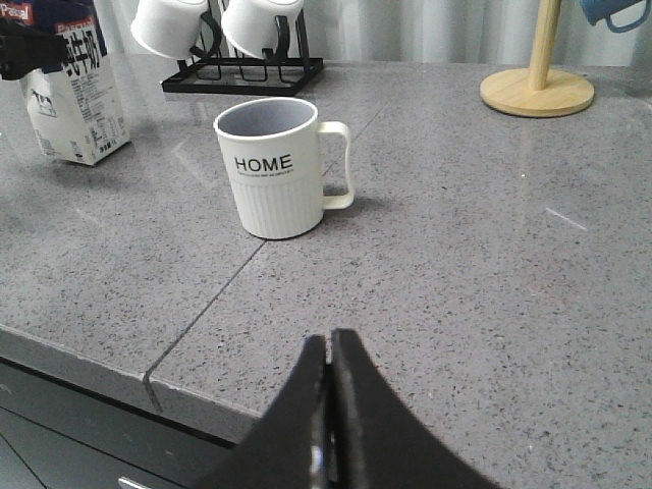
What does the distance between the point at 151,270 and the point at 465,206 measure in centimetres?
27.3

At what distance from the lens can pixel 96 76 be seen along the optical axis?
1.839 feet

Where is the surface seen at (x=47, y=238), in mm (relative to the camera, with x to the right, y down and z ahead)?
(-255, 6, 469)

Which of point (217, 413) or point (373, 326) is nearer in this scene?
point (217, 413)

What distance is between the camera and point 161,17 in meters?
0.68

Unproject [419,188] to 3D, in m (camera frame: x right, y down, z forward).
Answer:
(0.091, -0.041, 0.474)

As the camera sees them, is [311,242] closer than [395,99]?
Yes

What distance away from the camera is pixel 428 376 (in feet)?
0.98

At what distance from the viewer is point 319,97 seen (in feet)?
2.29

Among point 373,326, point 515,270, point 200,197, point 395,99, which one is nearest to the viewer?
point 373,326

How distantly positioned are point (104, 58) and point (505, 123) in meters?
0.46

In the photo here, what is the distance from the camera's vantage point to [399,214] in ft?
1.45

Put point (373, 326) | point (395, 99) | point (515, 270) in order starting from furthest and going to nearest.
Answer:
1. point (395, 99)
2. point (515, 270)
3. point (373, 326)

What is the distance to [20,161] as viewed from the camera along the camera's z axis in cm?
62.0

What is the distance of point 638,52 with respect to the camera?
0.69 m

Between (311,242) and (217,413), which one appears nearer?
(217,413)

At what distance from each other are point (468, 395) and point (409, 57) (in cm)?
64.1

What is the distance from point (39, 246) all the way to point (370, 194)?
30.7 cm

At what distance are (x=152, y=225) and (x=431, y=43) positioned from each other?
532mm

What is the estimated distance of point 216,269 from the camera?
1.329 feet

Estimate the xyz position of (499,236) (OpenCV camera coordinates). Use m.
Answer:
(0.141, 0.003, 0.402)

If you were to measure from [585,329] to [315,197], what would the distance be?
21.9cm

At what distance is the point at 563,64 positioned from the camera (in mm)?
737
